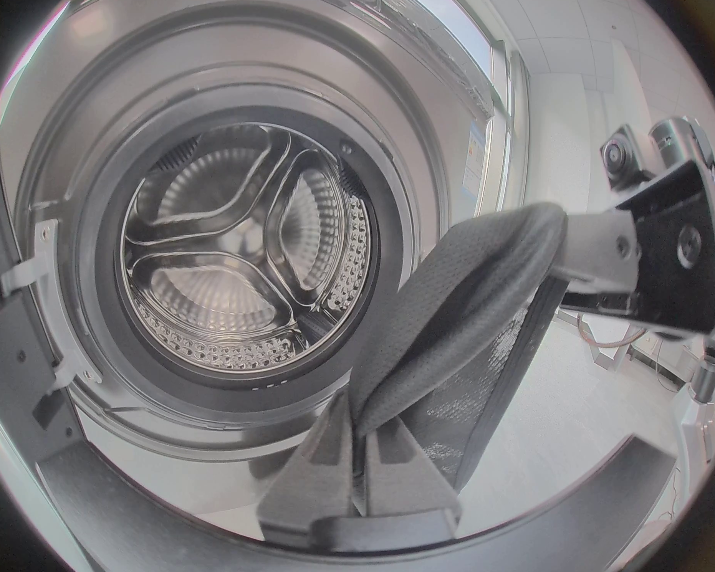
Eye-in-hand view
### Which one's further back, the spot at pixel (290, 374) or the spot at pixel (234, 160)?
the spot at pixel (234, 160)

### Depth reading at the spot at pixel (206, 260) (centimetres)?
34.6cm

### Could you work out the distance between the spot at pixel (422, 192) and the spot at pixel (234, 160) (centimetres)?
36.2cm

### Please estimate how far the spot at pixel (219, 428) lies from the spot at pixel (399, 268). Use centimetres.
28.0cm

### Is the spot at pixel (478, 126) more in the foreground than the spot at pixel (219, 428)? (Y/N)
N

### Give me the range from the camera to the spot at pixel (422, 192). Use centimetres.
21.5cm

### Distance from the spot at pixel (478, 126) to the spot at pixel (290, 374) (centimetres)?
46.8cm

